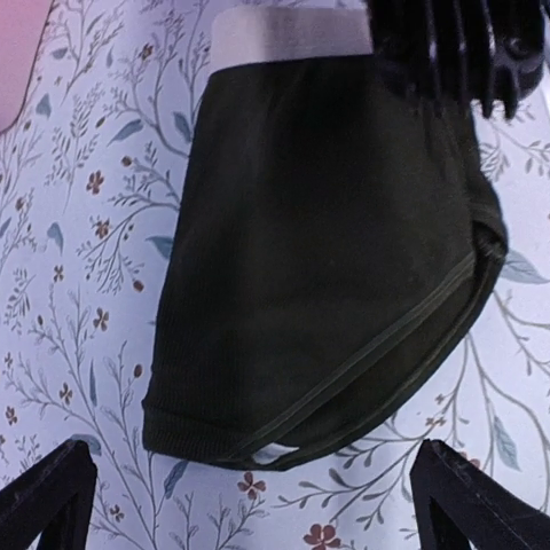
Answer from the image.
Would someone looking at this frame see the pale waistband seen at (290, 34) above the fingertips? yes
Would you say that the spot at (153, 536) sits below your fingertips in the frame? yes
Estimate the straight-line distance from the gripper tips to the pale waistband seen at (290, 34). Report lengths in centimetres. 19.8 cm
